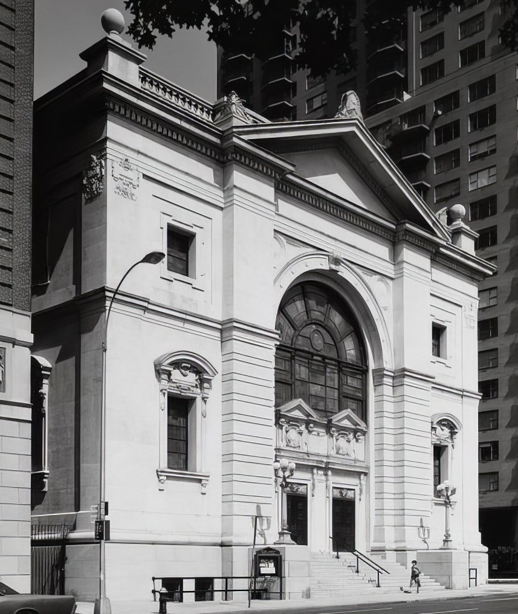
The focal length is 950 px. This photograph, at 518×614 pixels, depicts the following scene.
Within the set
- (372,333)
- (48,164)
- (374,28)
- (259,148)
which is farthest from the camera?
(372,333)

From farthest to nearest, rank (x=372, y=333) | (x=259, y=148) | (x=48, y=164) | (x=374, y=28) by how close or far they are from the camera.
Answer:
(x=372, y=333)
(x=259, y=148)
(x=48, y=164)
(x=374, y=28)

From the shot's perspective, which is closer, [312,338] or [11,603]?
[11,603]

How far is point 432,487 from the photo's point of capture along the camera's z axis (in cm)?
4176

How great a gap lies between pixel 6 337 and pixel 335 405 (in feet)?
62.5

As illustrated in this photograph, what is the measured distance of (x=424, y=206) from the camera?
4266 centimetres

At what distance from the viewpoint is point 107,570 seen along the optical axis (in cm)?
2660

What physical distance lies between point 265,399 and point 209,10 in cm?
2219

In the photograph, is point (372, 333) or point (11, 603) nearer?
point (11, 603)

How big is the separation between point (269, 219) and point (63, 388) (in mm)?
10616

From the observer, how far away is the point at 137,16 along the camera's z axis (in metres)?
12.7

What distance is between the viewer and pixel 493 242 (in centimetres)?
4570

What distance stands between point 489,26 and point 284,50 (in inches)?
136

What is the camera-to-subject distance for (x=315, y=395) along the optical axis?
124ft

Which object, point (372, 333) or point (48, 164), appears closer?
point (48, 164)

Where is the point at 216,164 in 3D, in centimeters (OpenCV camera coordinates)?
(-148, -499, 3322)

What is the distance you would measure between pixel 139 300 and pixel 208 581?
923 cm

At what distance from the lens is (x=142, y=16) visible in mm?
12597

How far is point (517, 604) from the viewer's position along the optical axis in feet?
55.6

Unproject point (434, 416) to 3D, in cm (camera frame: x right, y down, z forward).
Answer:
(809, 503, 4362)

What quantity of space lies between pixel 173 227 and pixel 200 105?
472 cm

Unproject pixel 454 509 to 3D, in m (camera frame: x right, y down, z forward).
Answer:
(9.07, 9.36, 43.75)

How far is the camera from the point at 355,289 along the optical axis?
39917 millimetres
